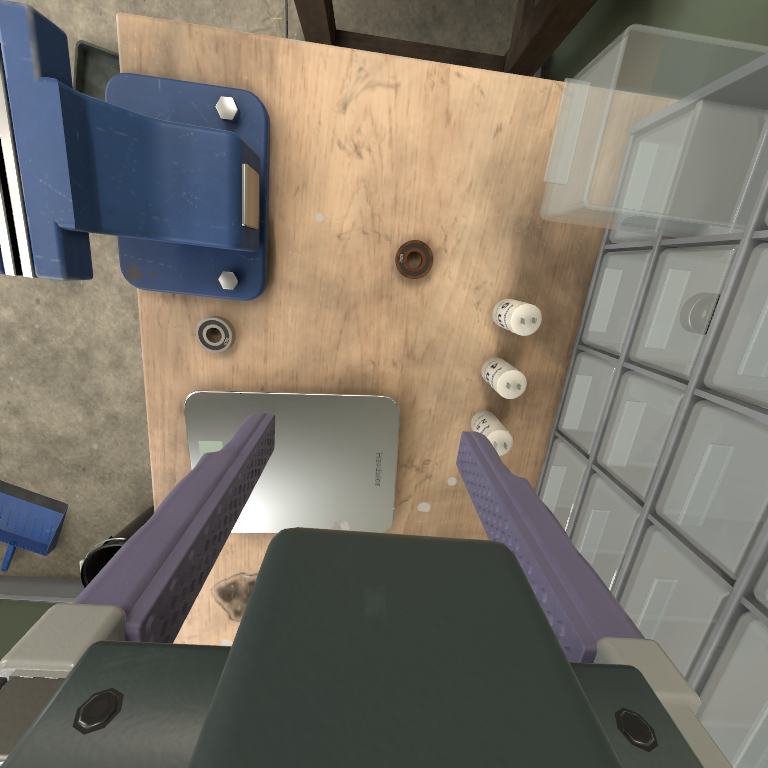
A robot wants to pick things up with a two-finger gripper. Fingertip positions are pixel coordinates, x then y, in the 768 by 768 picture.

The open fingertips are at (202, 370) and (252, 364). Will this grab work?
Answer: No

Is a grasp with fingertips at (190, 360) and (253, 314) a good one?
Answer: Yes

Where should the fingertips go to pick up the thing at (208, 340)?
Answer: [[203, 306], [232, 358]]

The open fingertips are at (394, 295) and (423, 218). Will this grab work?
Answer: Yes

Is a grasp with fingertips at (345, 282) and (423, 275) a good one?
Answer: No

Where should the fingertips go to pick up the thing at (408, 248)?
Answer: [[409, 228], [416, 289]]

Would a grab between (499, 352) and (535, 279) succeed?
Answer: Yes

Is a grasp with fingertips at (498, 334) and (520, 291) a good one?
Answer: Yes

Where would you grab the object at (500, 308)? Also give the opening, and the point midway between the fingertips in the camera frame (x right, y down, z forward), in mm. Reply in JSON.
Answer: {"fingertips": [[505, 341], [527, 290]], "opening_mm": 50, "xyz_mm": [123, -63, 352]}

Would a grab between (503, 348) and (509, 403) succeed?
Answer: Yes

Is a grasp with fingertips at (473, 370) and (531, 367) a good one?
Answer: Yes

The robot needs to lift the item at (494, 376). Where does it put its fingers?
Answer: [[485, 396], [520, 357]]

